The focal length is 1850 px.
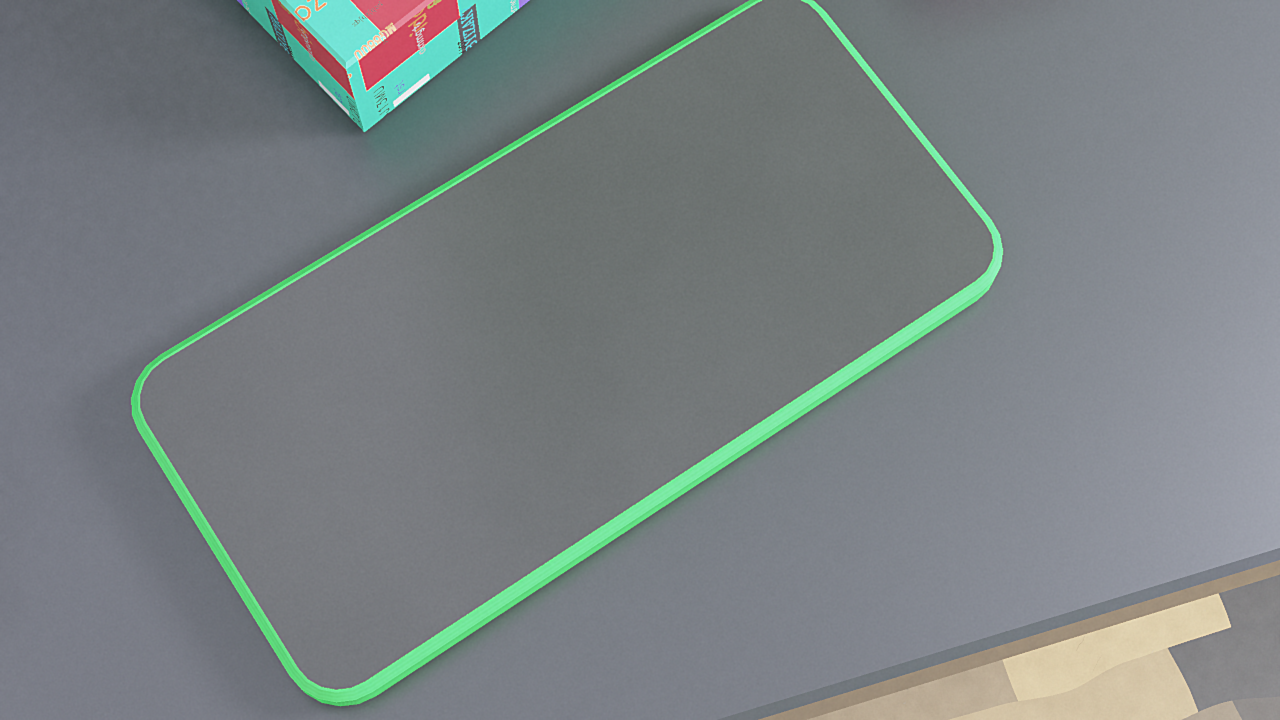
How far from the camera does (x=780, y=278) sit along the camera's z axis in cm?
36.0

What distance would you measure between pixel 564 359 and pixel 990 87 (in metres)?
0.108

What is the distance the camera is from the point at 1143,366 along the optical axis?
364 millimetres

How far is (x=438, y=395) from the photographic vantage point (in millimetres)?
352

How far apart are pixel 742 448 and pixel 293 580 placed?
0.286ft

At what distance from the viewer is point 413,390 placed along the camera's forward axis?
352 mm

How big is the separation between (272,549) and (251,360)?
0.037 meters

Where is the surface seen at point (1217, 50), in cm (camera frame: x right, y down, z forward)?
(12.1, -6.5, 38.7)

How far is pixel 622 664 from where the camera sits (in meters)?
0.344

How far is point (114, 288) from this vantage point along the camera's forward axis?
367 millimetres

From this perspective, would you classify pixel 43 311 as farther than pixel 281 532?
Yes

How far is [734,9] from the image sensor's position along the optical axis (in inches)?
15.01

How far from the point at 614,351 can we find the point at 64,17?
13.8 centimetres

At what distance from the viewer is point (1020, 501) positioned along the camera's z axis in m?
0.355

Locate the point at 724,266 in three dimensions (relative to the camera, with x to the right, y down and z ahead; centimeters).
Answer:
(1.6, -1.8, 36.1)

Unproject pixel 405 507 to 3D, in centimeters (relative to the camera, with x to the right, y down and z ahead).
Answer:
(-4.4, 2.7, 34.5)

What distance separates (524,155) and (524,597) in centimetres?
8.8

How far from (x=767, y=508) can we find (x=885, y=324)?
1.67 inches

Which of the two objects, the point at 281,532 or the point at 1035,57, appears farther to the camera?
the point at 1035,57

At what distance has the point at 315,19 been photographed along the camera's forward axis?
1.162 feet
